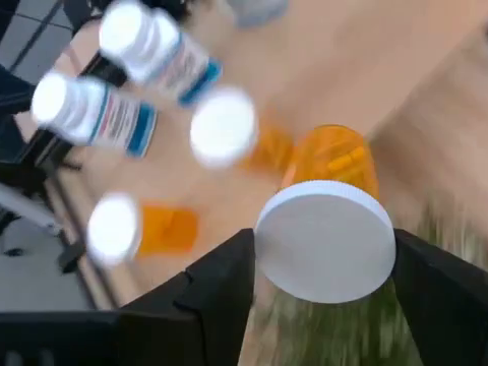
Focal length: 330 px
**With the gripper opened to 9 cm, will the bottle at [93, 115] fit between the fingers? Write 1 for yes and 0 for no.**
1

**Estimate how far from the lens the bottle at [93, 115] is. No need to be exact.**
25 cm

